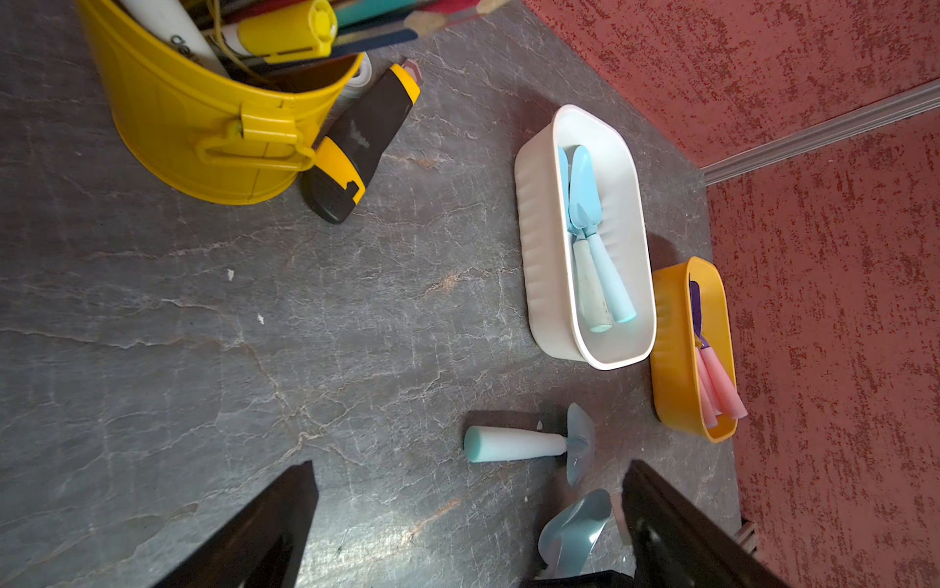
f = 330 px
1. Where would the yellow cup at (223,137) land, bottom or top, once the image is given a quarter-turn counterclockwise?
Bottom.
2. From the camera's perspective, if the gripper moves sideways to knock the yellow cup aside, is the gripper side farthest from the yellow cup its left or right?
Right.
